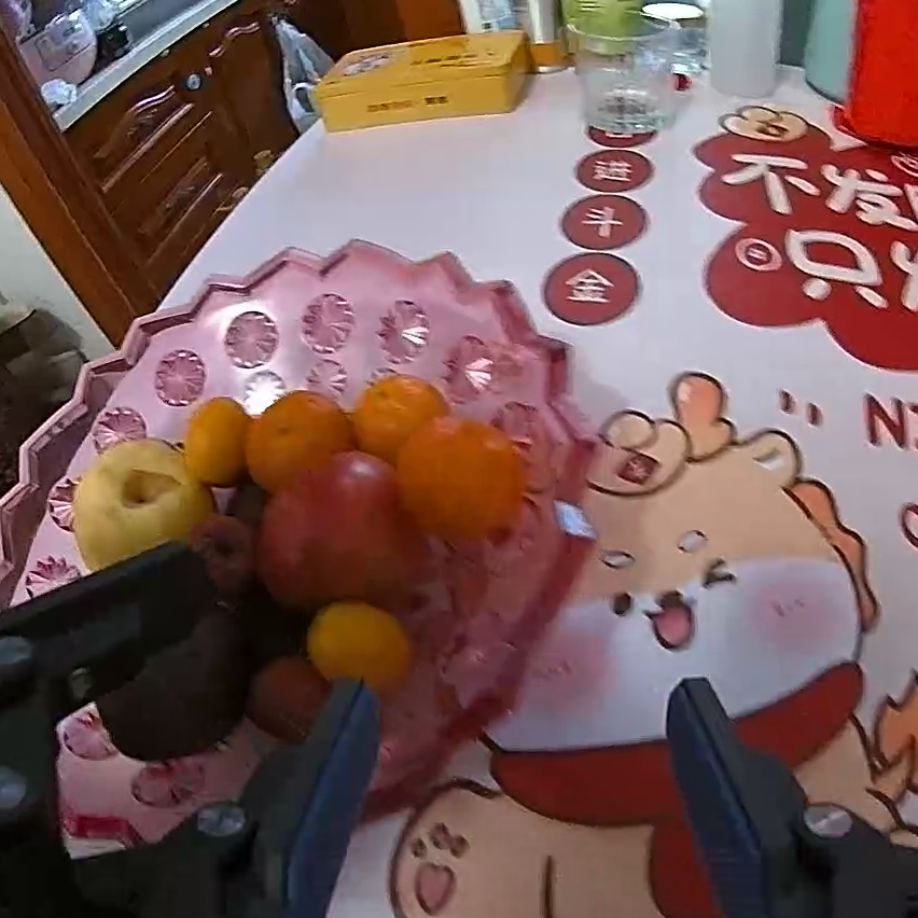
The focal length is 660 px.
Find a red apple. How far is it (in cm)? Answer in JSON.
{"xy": [336, 533], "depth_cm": 21.6}
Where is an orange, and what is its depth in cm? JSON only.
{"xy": [462, 471], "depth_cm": 21.2}
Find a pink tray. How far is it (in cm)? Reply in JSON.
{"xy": [324, 324], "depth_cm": 30.4}
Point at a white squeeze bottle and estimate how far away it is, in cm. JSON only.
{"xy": [743, 38], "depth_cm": 42.7}
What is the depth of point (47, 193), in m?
0.801
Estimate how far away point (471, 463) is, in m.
0.212
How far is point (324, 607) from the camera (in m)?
0.219
